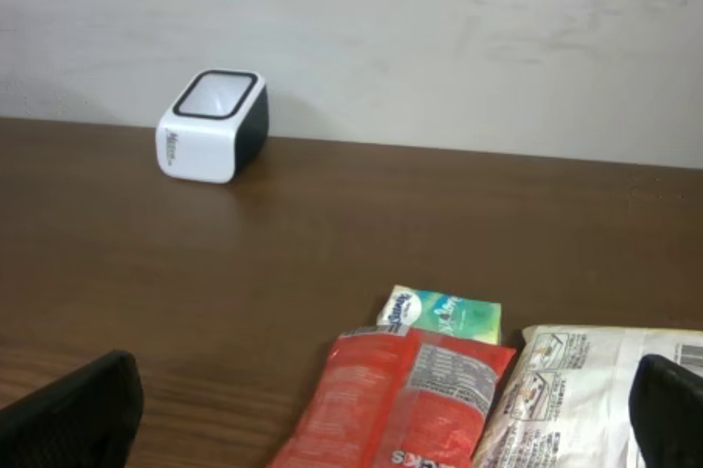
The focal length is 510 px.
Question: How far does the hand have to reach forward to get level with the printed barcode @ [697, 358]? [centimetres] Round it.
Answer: 12

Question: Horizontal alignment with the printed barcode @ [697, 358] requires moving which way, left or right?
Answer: right

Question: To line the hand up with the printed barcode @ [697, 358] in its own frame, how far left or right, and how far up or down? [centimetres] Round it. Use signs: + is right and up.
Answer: (16, -11)

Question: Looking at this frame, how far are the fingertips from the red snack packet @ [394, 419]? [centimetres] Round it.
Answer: 16

